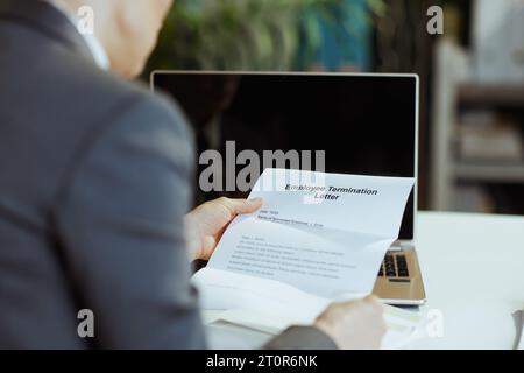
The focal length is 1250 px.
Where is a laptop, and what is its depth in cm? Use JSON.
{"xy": [317, 129], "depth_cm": 145.7}
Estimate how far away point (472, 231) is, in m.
1.538
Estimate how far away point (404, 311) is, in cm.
121.5
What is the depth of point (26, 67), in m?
0.936
